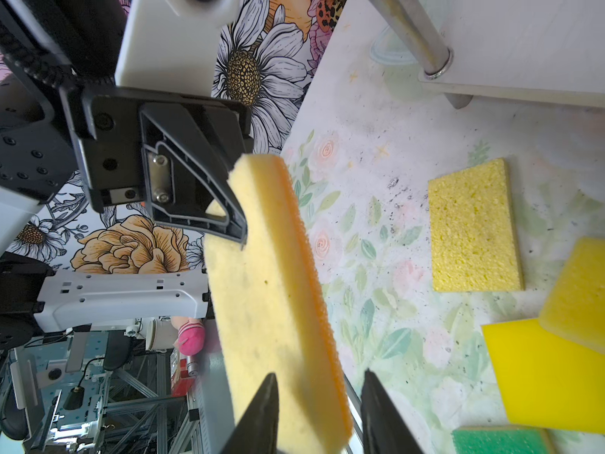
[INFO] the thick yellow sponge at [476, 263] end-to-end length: 118 mm.
